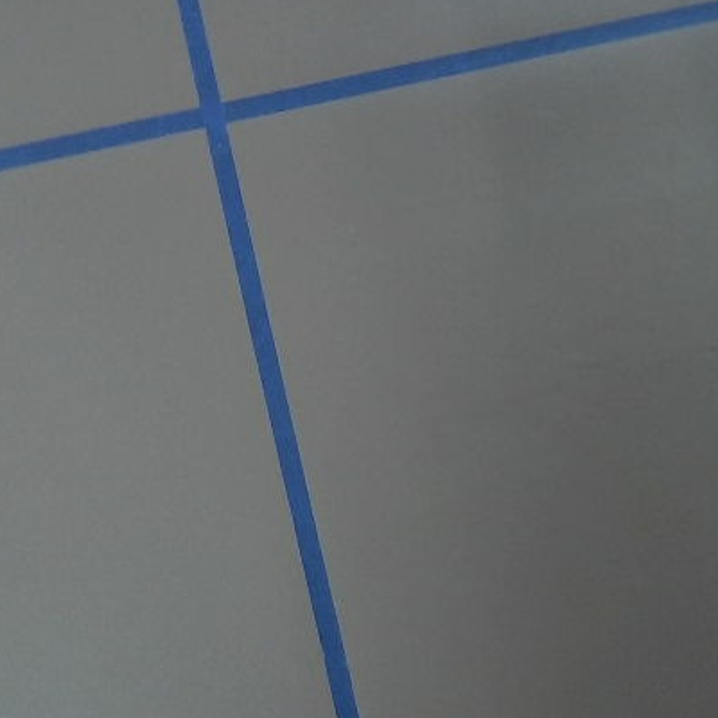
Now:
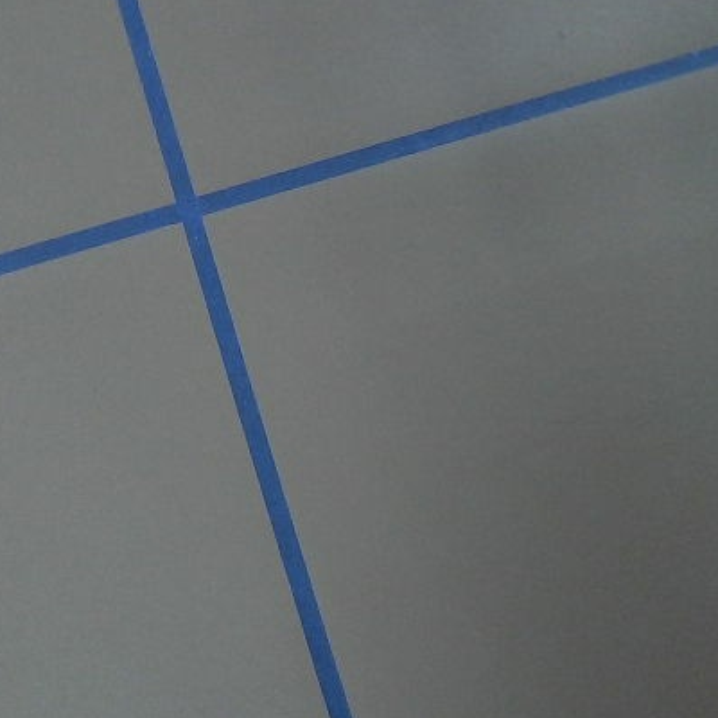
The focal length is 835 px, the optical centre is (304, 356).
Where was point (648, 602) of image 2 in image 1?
[653, 555]
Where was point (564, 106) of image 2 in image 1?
[614, 38]
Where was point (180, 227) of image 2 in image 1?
[203, 133]
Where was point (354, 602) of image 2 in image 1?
[355, 533]
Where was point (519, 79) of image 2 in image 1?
[569, 6]
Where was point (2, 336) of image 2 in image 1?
[9, 233]
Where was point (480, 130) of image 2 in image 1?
[524, 56]
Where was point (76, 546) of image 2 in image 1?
[73, 456]
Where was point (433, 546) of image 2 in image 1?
[440, 483]
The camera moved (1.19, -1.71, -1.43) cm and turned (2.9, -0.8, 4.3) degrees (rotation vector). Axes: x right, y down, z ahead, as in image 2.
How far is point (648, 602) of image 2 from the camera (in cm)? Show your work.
In image 1: (653, 555)
Lens distortion: small
With the camera's turn undone = (653, 555) rotated by (-2.9, 0.8, -4.3) degrees = (687, 574)
Parallax in x = 687 - 648 = 39 px
Pixels from centre = 687 - 304 = 383 px
Depth = (focal length * move right - pixels from centre * move ahead) / parallax = (835 * 1.19 - 383 * (-1.43)) / 39 = (993.65 - (-547.69)) / 39 = 1541.34 / 39 = 39.5 cm
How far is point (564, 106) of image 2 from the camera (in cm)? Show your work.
In image 1: (614, 38)
Lens distortion: small
With the camera's turn undone = (614, 38) rotated by (-2.9, 0.8, -4.3) degrees = (599, 62)
Parallax in y = 62 - 106 = -44 px
Pixels from centre = 62 - 356 = -294 px
Depth = (focal length * move down - pixels from centre * move ahead) / parallax = (835 * (-1.71) - (-294) * (-1.43)) / (-44) = (-1427.85 - 420.42) / (-44) = -1848.27 / (-44) = 42.0 cm
